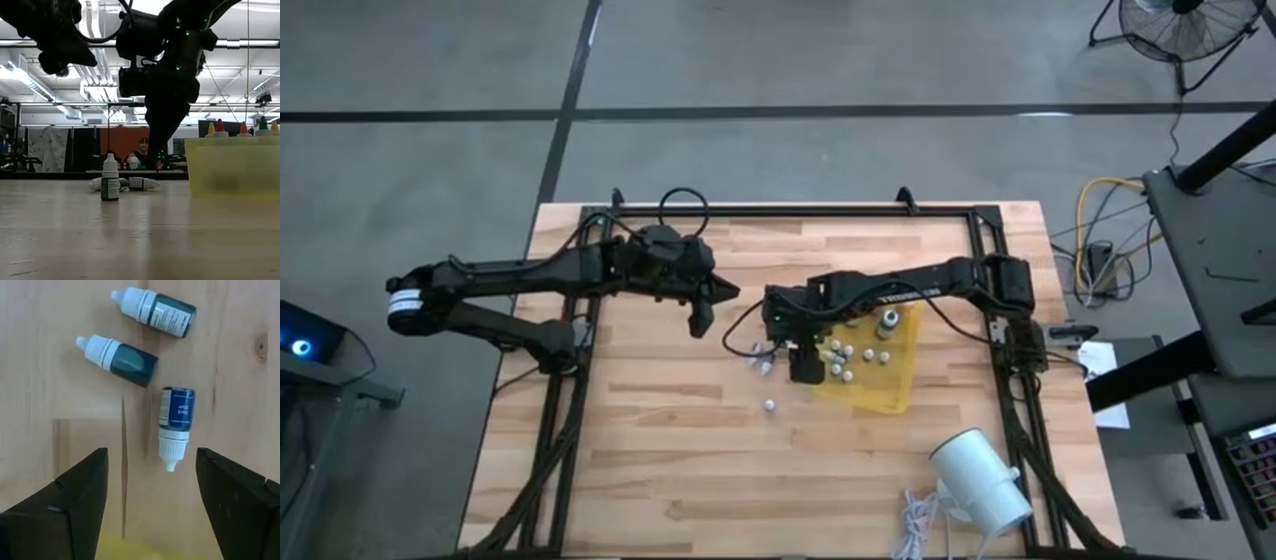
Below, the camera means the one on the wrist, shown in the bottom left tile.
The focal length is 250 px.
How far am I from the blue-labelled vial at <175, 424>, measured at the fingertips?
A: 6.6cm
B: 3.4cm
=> B
